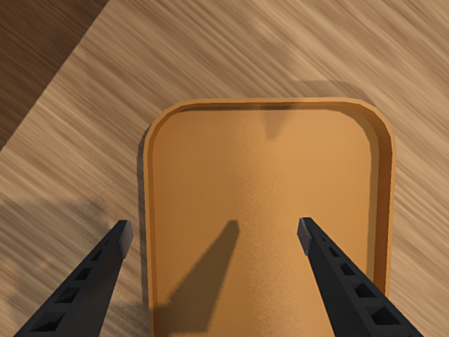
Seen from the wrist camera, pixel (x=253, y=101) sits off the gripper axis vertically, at 4.6 cm up.
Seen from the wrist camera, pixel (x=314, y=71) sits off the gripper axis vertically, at 6.2 cm up.
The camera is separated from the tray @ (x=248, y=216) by 21.0 cm.
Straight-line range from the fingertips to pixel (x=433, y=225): 18.6 cm.
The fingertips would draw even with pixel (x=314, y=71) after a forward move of 10.3 cm.
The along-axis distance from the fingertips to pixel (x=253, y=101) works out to 7.6 cm.
